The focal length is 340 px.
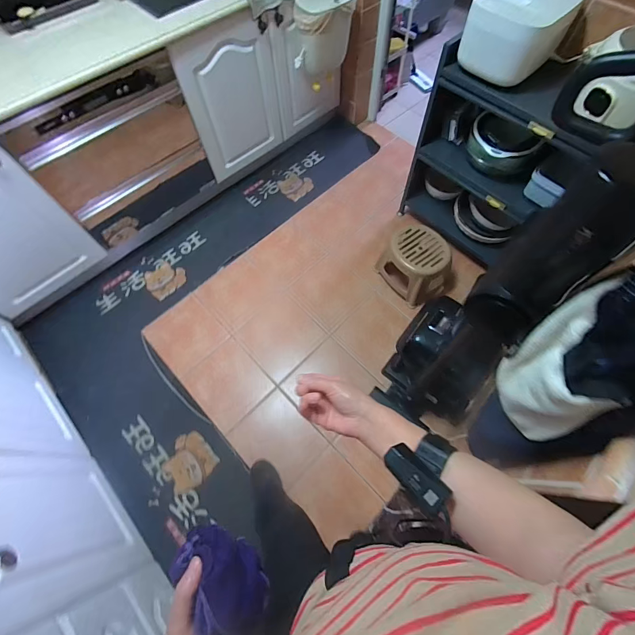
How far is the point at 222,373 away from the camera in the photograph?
1.400 metres

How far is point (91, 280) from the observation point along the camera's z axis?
153.8cm

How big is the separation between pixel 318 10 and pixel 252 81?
1.179 ft

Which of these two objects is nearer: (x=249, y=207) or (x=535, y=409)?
(x=535, y=409)

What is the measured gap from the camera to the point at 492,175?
1194 millimetres

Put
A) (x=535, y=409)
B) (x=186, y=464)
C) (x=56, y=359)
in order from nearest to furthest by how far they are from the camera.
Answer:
1. (x=535, y=409)
2. (x=186, y=464)
3. (x=56, y=359)

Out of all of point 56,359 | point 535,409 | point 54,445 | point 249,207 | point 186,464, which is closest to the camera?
point 535,409

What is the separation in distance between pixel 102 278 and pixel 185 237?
0.399 metres

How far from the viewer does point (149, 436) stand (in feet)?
4.268

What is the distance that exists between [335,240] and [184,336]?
793mm

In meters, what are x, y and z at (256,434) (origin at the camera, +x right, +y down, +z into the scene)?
(-0.224, 0.422, 1.315)

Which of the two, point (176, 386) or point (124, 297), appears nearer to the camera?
point (176, 386)

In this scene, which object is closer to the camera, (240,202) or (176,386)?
(176,386)

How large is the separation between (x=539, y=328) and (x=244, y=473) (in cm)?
110.6

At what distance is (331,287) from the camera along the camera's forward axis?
152.6cm

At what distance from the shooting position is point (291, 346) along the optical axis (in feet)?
4.660

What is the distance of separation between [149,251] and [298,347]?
0.842 m

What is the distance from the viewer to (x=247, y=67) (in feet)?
4.210

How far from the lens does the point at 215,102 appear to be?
4.267 feet

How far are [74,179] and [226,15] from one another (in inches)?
44.00

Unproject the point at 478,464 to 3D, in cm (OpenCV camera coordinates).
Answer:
(17.9, 16.0, 39.4)

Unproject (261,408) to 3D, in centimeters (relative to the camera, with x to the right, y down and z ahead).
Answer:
(-20.9, 33.7, 134.6)

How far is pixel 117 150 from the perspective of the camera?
5.730 ft
